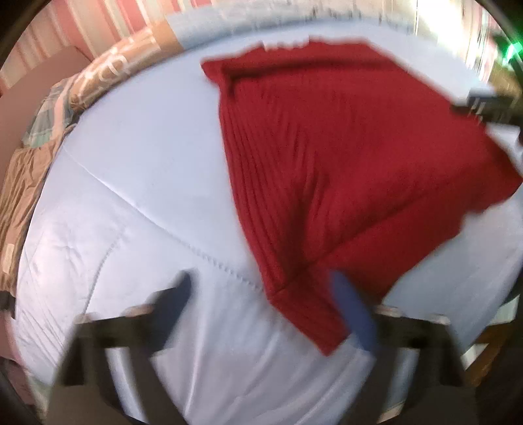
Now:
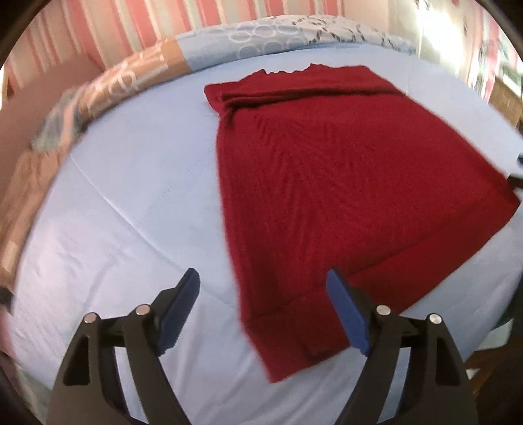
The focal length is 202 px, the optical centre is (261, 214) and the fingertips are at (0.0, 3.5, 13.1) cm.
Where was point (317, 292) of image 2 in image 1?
[334, 254]
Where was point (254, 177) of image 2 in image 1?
[261, 144]
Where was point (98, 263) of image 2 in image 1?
[97, 250]
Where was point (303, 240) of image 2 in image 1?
[316, 203]
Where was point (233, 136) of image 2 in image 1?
[236, 106]
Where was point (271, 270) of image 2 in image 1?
[288, 237]
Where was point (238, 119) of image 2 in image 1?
[240, 90]
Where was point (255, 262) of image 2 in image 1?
[270, 230]
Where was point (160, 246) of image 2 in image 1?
[165, 223]
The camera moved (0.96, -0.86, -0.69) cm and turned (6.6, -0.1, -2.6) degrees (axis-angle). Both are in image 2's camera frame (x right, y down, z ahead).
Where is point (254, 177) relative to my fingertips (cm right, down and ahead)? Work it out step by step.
Match in image 1: (261, 144)
Lens distortion: small
Without the rotation = (261, 144) rotated by (-6.6, 0.1, 2.6) degrees = (264, 169)
Shift in x = 264 - 254 = 10 px
Pixels from centre = 264 - 261 = 3 px
Depth = (focal length · move right - pixels from centre · move ahead) / shift = (202 · 0.96 - 3 · (-0.69)) / 10 = (193.92 - (-2.07)) / 10 = 195.99 / 10 = 19.6 cm
Right of the camera = (x - centre x) · depth / focal length = (254 - 261) · 19.6 / 202 = -0.7 cm
Down from the camera = (y - centre y) · depth / focal length = (177 - 214) · 19.6 / 202 = -3.6 cm
From the fingertips = (right, down, depth) - fingertips = (-0.7, -3.6, 19.6) - (0.0, 3.5, 13.1) = (-0.7, -7.1, 6.5) cm
Between the fingers? no
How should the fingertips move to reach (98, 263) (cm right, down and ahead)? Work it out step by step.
Match in image 1: (97, 250)
Lens distortion: too large to triangulate
Depth by eye ≈ 18.0 cm
Right of the camera ≈ -19.9 cm
Down from the camera ≈ 6.0 cm
From the fingertips = (right, down, depth) - fingertips = (-19.9, 6.0, 18.0) - (0.0, 3.5, 13.1) = (-19.9, 2.5, 4.9) cm
Between the fingers? no
